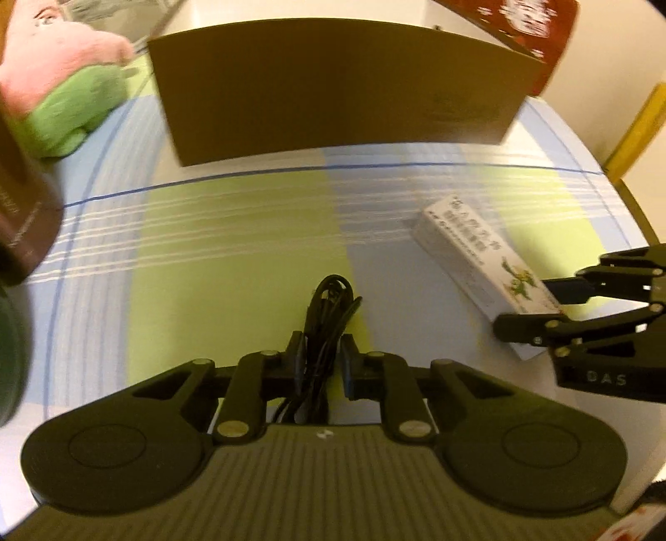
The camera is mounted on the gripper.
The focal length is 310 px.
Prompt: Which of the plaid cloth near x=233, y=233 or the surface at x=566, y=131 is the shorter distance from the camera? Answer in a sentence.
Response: Comparing the plaid cloth near x=233, y=233 and the surface at x=566, y=131, the smaller distance from the camera belongs to the plaid cloth near x=233, y=233.

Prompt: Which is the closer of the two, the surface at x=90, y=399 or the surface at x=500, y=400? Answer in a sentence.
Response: Out of the surface at x=90, y=399 and the surface at x=500, y=400, closest to the camera is the surface at x=500, y=400.

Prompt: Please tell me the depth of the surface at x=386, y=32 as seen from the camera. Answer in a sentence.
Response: The estimated depth of the surface at x=386, y=32 from the camera is 16.8 cm.

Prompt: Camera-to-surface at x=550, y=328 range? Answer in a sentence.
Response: The distance between the lens and the surface at x=550, y=328 is 12.9 cm.

